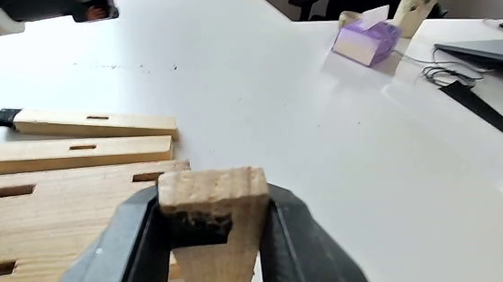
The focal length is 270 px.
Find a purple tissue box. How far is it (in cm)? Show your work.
Location: (368, 47)
Edges: (341, 29), (392, 50)
Apparent size = sqrt((392 - 341)**2 + (50 - 29)**2) = 55 px
Physical size ~ 12.4 cm
Depth = focal length * physical size / apparent size = 270 * 12.4 / 55 = 60.9 cm
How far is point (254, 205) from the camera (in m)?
0.077
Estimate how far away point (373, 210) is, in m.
0.341
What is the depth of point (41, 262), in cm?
23.2
